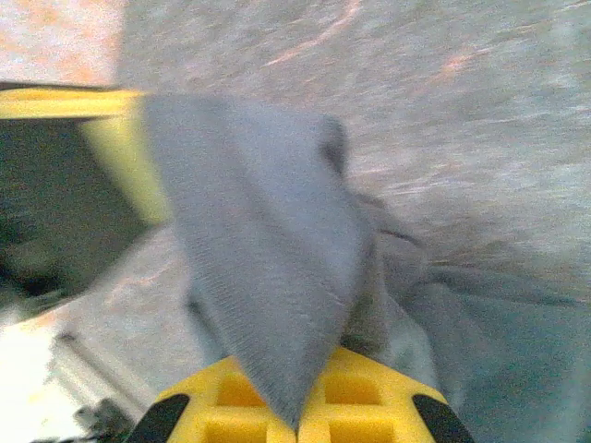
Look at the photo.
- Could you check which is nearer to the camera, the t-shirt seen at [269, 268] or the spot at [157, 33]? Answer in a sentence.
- When the t-shirt seen at [269, 268] and the spot at [157, 33] are compared by distance to the camera, the closer is the t-shirt seen at [269, 268].
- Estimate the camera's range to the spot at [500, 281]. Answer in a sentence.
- The distance between the lens and the spot at [500, 281] is 216 millimetres.
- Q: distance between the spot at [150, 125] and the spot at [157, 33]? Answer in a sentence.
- The distance separating the spot at [150, 125] and the spot at [157, 33] is roughly 499 millimetres.
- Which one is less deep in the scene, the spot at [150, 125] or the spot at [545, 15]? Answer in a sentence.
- Of the two, the spot at [150, 125] and the spot at [545, 15], the one nearest the camera is the spot at [150, 125].
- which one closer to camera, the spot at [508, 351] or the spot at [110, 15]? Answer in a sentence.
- Looking at the spot at [508, 351] and the spot at [110, 15], what sits nearer the lens is the spot at [508, 351].
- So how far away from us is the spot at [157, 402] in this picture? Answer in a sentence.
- From the viewpoint of this photo, the spot at [157, 402] is 62 millimetres away.
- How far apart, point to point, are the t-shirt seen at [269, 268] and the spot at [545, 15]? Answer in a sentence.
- The t-shirt seen at [269, 268] and the spot at [545, 15] sit about 252 millimetres from each other.
